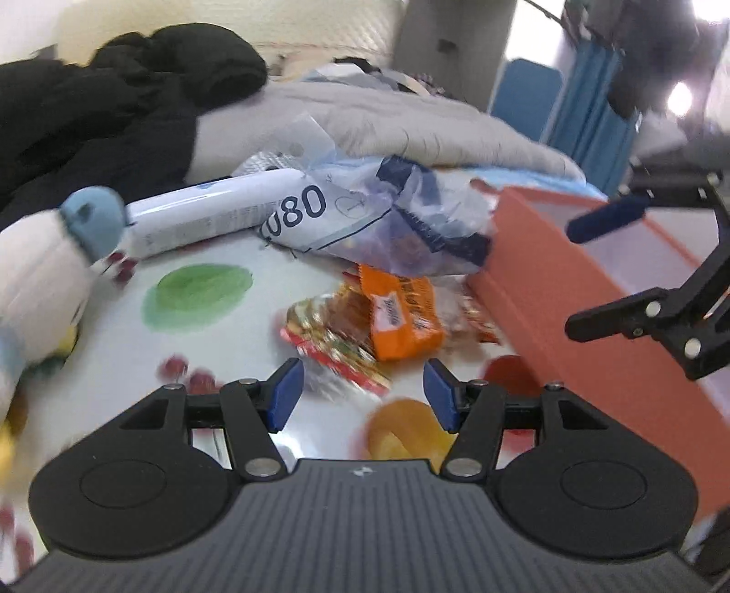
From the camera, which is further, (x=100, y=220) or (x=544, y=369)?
(x=544, y=369)

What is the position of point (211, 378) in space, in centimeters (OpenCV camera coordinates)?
(-10.8, 6.4, 21.8)

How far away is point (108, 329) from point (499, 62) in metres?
1.99

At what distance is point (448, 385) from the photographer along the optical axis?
0.357ft

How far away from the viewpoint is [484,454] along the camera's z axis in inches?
2.45

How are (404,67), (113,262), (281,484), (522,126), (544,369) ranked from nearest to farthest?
1. (281,484)
2. (544,369)
3. (113,262)
4. (522,126)
5. (404,67)

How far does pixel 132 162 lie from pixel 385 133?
409mm

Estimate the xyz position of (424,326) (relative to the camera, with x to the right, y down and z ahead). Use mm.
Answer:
(44, 28, 252)

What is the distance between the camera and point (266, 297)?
0.947ft

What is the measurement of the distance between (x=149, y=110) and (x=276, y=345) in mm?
406

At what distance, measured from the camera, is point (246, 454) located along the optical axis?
62mm

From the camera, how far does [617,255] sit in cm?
42.9

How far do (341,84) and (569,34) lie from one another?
1770 mm

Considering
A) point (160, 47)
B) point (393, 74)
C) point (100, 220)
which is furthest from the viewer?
point (393, 74)

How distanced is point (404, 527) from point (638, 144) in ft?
8.20

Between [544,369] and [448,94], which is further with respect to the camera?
[448,94]

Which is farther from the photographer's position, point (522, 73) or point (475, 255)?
point (522, 73)

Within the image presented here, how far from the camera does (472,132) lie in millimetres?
661

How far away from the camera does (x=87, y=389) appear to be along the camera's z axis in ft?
0.59

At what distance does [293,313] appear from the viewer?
27.8cm

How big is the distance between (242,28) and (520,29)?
1.43 metres

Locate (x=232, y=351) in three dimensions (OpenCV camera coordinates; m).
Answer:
(-0.099, 0.047, 0.240)

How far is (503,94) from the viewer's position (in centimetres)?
150.9
